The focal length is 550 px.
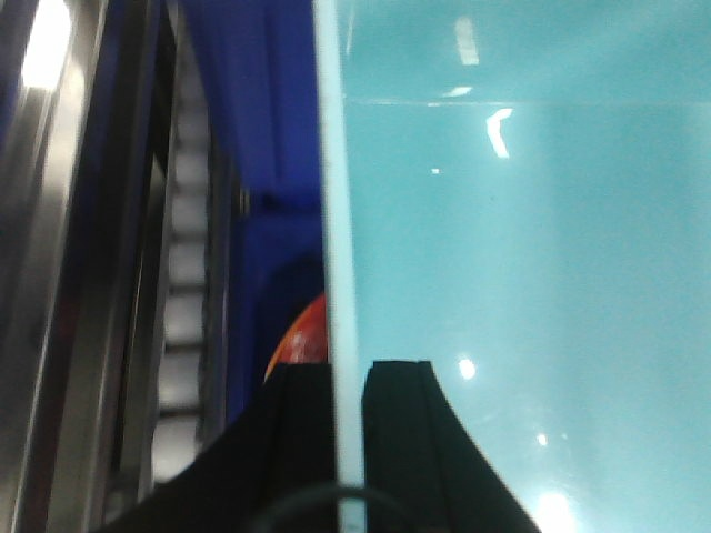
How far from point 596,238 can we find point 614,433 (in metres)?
0.072

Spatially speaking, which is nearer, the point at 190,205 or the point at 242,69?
the point at 242,69

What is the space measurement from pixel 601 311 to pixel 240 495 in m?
0.177

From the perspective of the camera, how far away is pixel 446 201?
21.2cm

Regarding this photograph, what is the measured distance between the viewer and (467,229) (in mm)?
209

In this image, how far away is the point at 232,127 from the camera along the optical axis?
0.324 m

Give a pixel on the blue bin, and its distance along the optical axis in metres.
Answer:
(523, 278), 0.207 metres

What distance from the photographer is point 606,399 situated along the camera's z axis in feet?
0.653

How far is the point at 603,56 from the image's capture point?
20.3 cm

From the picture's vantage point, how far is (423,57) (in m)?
0.202

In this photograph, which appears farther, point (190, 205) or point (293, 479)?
point (190, 205)

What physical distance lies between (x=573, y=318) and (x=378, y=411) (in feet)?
0.470

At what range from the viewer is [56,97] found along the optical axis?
1.308 feet

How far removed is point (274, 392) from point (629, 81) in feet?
0.626

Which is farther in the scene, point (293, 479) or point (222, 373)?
point (222, 373)

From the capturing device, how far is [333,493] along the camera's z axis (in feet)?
0.239

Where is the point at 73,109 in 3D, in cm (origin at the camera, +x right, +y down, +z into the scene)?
(-18.6, -9.3, 39.3)

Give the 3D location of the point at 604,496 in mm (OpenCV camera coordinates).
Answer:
(93, 89, 191)

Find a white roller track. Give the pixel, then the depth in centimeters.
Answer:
(182,278), 35.7 centimeters
